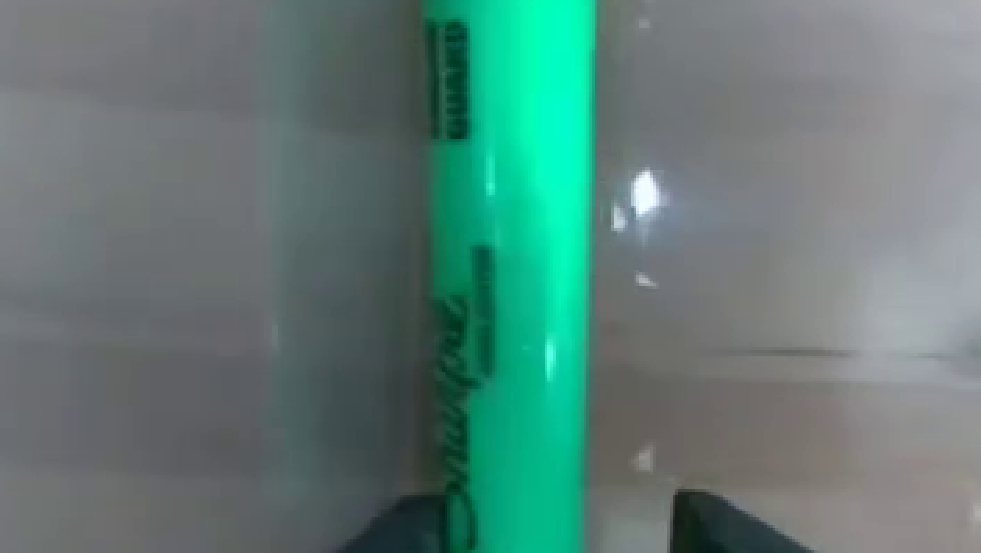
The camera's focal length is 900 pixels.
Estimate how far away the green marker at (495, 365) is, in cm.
9.6
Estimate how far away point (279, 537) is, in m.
0.116
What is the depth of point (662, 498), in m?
0.129
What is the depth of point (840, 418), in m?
0.134
